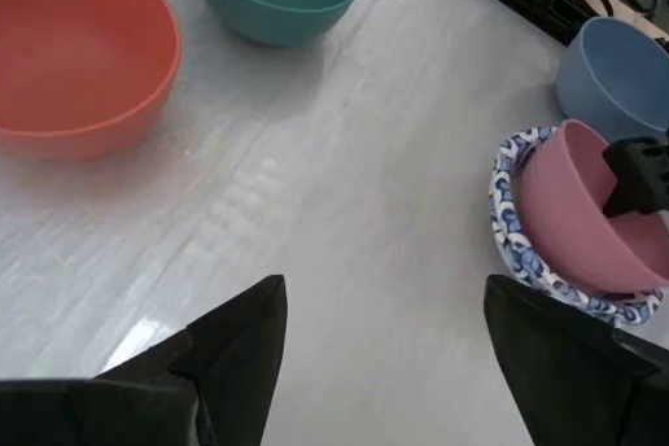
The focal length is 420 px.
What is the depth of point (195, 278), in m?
0.29
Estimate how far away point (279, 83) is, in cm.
38.6
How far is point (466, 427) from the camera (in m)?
0.31
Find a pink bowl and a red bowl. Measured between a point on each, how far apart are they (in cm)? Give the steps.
Pink bowl: at (612, 256), depth ≈ 28.6 cm
Red bowl: at (53, 56), depth ≈ 30.5 cm
Difference across the image ≈ 42.3 cm
Depth difference = 30.5 − 28.6 = 1.9 cm
Total distance = √(difference across the image² + depth difference²) = √(42.3² + 1.9²) = 42.3 cm
